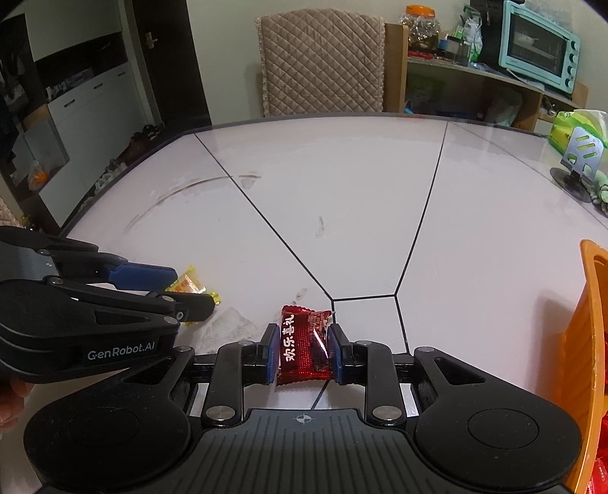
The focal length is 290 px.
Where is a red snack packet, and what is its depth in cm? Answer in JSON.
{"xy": [304, 361], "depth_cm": 13.6}
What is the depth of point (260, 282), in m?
0.210
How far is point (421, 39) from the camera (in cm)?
71.2
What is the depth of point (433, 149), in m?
0.335
